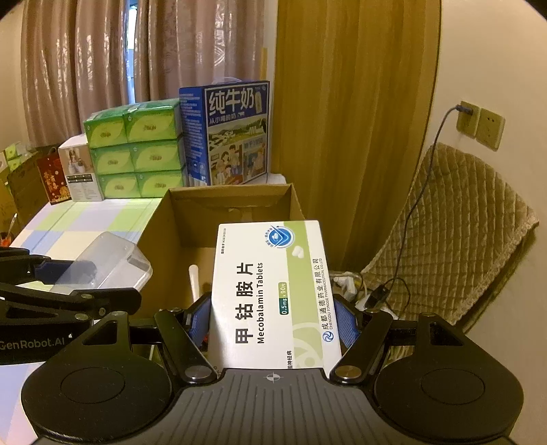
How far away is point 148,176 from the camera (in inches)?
22.23

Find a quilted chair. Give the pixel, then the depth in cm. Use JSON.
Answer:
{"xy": [462, 239], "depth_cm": 47.2}

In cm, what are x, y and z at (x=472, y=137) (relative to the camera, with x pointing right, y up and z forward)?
(50.6, 24.8, 46.1)

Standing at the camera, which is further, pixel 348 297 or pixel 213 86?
pixel 348 297

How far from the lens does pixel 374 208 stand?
825mm

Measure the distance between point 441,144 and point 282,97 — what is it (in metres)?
0.452

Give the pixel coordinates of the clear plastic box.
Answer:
(109, 260)

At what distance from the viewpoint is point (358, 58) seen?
53.0cm

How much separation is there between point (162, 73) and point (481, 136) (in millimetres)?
1493

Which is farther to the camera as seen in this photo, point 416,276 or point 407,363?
point 416,276

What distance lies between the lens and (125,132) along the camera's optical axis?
486 millimetres

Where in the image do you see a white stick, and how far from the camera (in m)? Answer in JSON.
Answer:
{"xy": [195, 280], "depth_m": 0.364}

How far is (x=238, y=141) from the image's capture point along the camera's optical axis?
584 mm

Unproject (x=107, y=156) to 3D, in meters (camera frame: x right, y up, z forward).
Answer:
(-0.409, 0.197, 0.520)

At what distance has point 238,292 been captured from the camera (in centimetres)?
12.6

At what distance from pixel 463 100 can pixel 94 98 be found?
1766 millimetres

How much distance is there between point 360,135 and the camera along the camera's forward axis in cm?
66.5

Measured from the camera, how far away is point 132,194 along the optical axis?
593 millimetres

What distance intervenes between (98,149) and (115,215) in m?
0.175

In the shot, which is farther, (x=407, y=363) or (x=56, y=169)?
(x=56, y=169)
